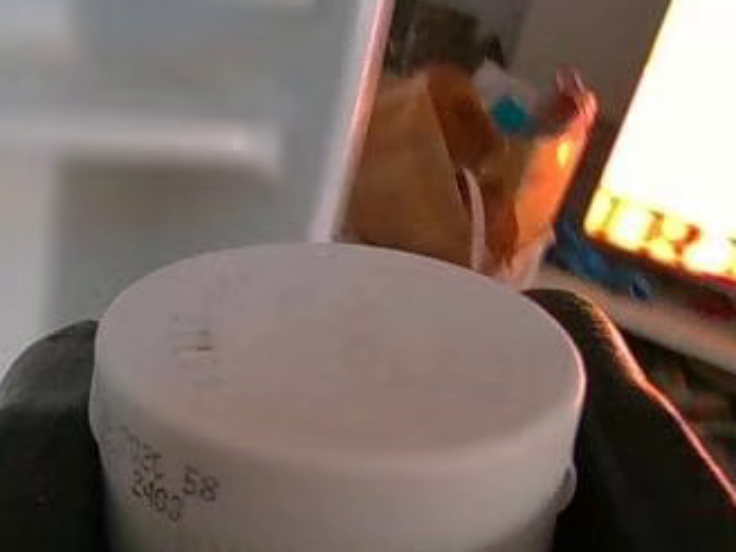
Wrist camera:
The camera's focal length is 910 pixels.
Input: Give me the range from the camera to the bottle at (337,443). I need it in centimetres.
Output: 5.7
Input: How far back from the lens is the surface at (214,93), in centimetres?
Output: 24.6
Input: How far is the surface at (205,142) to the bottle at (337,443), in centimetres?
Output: 20.2
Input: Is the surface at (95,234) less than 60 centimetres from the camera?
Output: Yes.
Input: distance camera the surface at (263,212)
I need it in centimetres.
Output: 25.6
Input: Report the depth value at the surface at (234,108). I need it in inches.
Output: 9.6
